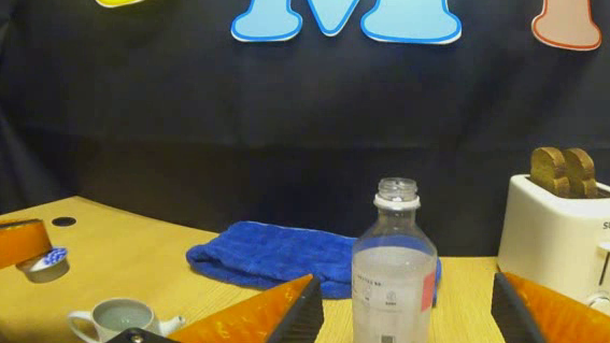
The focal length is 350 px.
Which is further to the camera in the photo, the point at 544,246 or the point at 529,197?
the point at 529,197

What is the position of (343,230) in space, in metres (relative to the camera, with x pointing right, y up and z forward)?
(0.057, -0.105, 0.527)

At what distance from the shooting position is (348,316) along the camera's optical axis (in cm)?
35.3

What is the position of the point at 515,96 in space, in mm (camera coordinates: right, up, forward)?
(305, 123, 421)

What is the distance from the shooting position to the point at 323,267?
0.409 metres

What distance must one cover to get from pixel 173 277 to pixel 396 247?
34.6 centimetres

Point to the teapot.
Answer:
(116, 320)

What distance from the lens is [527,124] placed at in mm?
424

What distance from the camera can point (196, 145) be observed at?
563mm

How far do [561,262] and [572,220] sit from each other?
5.0cm

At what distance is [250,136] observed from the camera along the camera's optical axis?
53.0 centimetres

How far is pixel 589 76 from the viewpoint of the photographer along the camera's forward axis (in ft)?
1.254

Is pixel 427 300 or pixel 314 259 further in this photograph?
pixel 314 259

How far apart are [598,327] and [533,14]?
20.83 inches

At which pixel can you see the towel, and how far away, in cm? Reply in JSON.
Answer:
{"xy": [265, 255], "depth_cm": 44.0}

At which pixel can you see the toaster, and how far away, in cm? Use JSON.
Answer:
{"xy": [575, 241], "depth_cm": 23.3}

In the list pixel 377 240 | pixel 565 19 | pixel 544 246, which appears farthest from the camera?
pixel 565 19

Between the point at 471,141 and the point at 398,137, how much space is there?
0.356ft

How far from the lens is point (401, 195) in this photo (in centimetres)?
21.5

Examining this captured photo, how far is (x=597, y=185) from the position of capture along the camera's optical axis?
0.300 metres

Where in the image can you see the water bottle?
[393, 298]
